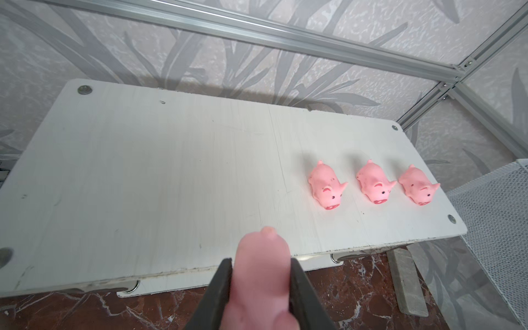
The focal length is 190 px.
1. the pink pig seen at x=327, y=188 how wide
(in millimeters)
41
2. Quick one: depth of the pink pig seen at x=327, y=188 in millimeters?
194
